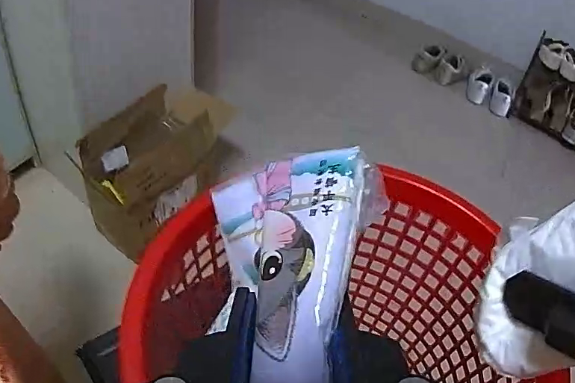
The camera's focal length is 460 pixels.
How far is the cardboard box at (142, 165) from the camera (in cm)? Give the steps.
Real size ≈ 36.3 cm
Endpoints: (93, 215), (212, 96)
Size in pixels = √((212 − 93)² + (215 − 96)²) = 168 px
Depth = focal length × real size / size in pixels = 460 × 36.3 / 168 = 99.4 cm
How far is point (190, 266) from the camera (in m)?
0.227
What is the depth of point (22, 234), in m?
0.969
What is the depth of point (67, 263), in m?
0.934
